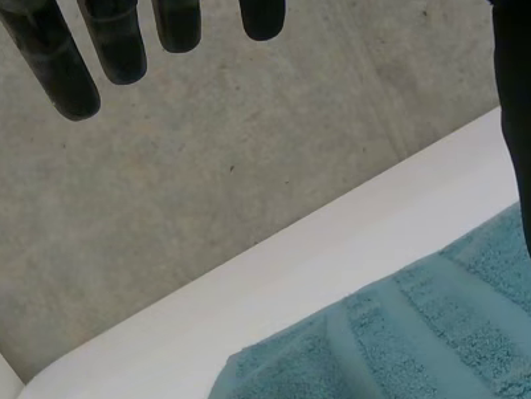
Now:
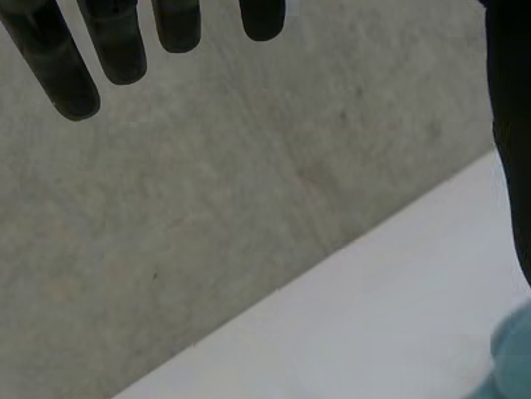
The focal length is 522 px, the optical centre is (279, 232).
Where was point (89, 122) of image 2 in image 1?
hidden
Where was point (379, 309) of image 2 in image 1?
[459, 192]
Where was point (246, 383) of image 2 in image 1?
[321, 260]
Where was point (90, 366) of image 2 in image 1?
[167, 253]
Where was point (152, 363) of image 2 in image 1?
[226, 255]
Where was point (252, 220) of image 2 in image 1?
[327, 119]
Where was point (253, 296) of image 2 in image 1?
[325, 195]
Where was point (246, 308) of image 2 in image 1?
[318, 207]
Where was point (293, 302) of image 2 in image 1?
[366, 198]
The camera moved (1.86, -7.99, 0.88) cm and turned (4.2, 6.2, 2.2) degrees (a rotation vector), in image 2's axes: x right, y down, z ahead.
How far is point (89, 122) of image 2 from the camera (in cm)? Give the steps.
Match in image 1: hidden, so can't triangulate
Depth ≈ 58.8 cm
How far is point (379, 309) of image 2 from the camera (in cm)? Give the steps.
Match in image 1: (459, 192)
Lens distortion: small
With the camera's turn undone = (459, 192) rotated by (-4.2, -6.2, -2.2) degrees = (396, 225)
Parallax in y = 225 - 309 = -84 px
Pixels from centre = 225 - 232 = -7 px
Depth = (focal length · move down - pixels from centre · move ahead) / parallax = (522 · (-7.99) - (-7) · 0.88) / (-84) = (-4170.78 - (-6.16)) / (-84) = -4164.62 / (-84) = 49.6 cm
